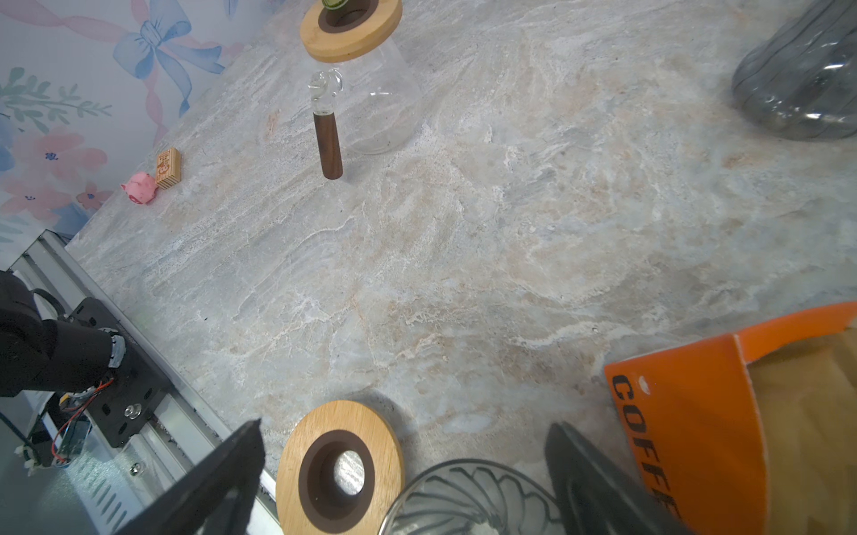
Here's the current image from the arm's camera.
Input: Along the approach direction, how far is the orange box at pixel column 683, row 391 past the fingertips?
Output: About 4.4 centimetres along the axis.
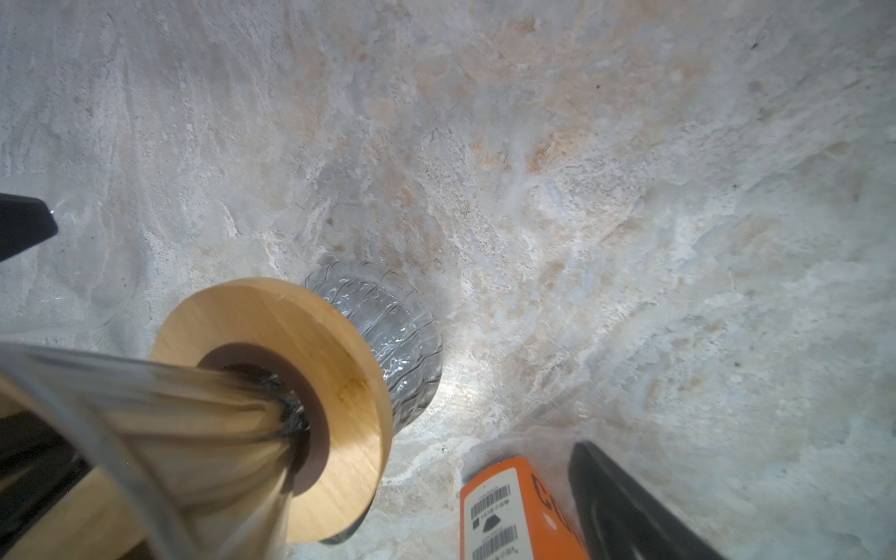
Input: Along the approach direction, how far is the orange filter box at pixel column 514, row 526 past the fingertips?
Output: About 3.2 centimetres along the axis.
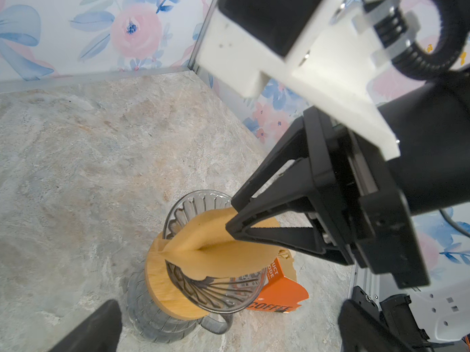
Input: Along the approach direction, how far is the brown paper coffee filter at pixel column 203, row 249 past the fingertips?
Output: About 7.5 centimetres along the axis.
